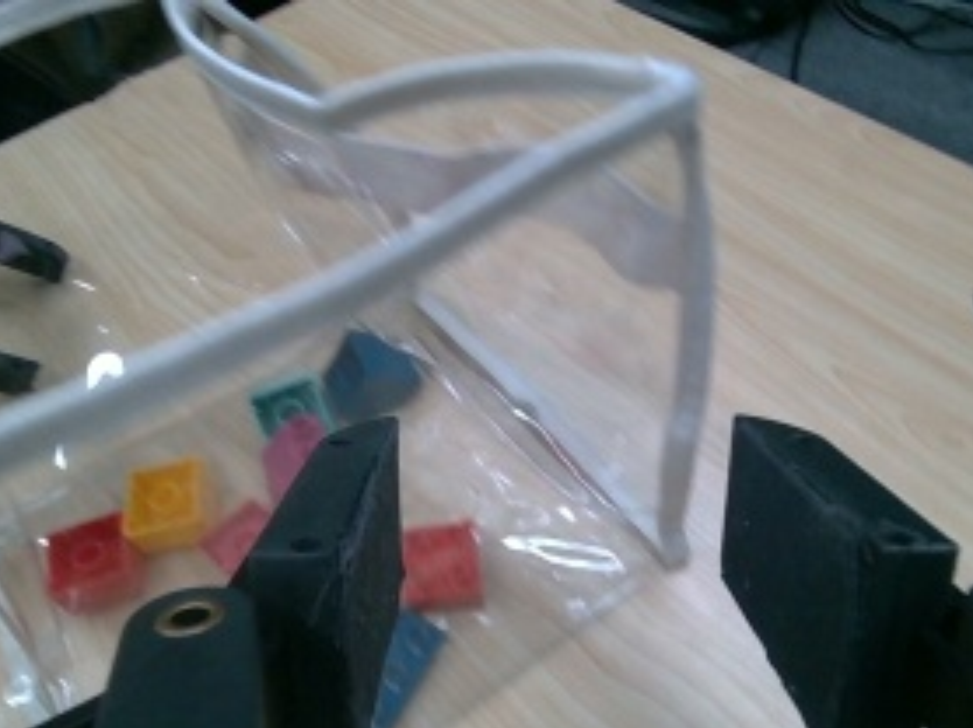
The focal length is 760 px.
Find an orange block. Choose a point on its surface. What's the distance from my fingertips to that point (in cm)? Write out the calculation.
Where the fingertips would meet: pixel (558, 478), depth ≈ 11.2 cm
Orange block: pixel (169, 505), depth ≈ 32.3 cm
Ahead = object depth − fingertip depth = 32.3 − 11.2 = 21.1 cm
Right of the fingertips ≈ -14.9 cm
Down from the fingertips ≈ 2.7 cm
Straight-line distance = √(ahead² + right² + down²) = √(21.1² + (-14.9)² + 2.7²) = 26.0 cm
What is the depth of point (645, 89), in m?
0.171
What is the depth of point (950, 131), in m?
1.452
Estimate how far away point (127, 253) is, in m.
0.442
